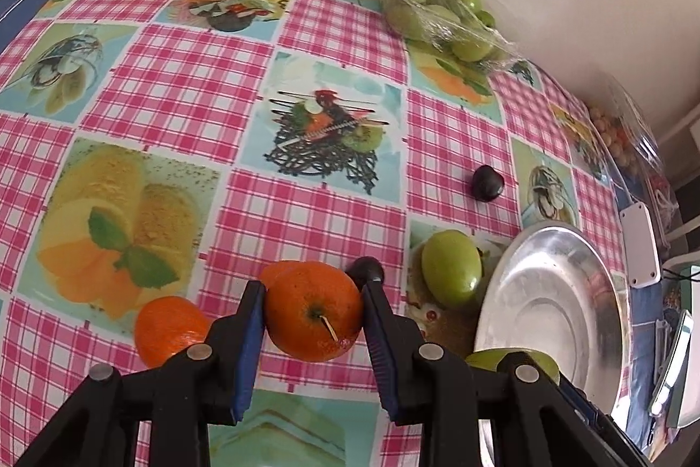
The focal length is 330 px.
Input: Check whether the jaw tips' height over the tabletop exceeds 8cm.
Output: no
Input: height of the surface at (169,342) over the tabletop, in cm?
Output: approx. 3.4cm
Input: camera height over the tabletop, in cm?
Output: approx. 18.8cm
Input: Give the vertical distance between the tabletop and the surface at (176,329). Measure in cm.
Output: approx. 3.3cm
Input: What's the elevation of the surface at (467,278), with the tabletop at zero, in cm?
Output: approx. 3.1cm
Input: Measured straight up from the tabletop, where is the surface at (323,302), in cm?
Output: approx. 7.9cm
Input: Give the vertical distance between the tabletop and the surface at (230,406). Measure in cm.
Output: approx. 10.7cm
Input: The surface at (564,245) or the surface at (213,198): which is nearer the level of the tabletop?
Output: the surface at (213,198)
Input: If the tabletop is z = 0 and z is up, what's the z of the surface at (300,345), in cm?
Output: approx. 7.2cm
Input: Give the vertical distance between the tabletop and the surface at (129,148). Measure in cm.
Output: approx. 0.0cm
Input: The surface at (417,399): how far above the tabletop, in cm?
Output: approx. 11.8cm
